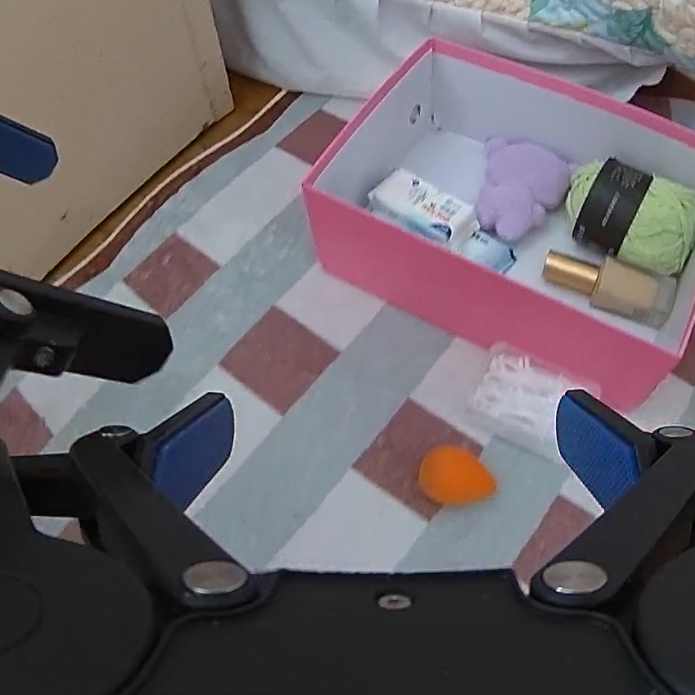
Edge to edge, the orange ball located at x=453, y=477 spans 5.0 centimeters.
